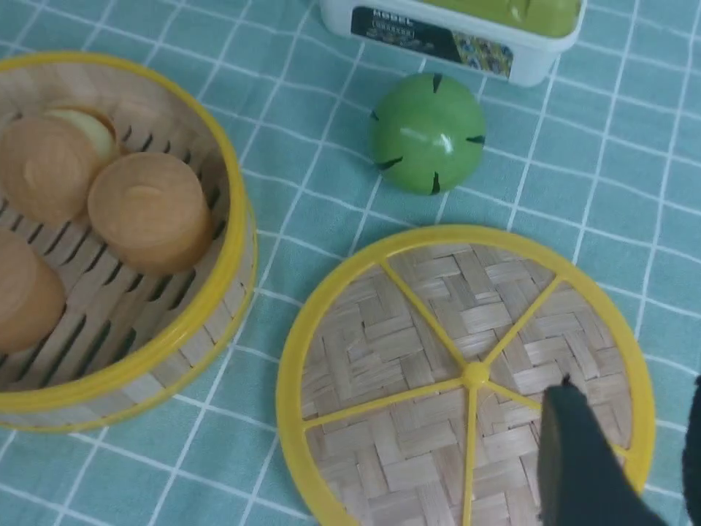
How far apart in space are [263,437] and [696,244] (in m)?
0.31

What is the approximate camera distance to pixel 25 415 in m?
0.35

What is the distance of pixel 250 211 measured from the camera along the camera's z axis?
16.31 inches

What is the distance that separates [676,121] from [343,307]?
0.921 ft

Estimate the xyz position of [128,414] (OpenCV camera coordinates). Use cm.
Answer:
(-12.8, 8.8, 38.8)

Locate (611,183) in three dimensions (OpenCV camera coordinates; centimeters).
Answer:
(18.0, -5.5, 45.4)

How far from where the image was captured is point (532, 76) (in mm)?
466

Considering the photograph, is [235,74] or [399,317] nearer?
[399,317]

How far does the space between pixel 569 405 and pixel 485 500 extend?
265 millimetres

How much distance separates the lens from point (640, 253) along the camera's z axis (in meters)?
0.43

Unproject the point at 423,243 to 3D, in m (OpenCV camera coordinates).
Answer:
(0.047, -0.012, 0.419)

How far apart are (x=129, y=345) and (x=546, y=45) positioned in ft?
1.06

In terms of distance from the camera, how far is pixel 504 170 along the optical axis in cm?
45.9

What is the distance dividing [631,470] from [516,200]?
18.5cm

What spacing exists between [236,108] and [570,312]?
270mm

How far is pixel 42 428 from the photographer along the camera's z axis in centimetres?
37.9

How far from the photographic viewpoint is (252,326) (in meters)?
0.42

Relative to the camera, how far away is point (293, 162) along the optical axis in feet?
1.51

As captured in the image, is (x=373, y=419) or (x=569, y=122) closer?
(x=373, y=419)

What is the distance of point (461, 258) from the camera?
1.349 ft

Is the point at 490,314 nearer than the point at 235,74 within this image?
Yes
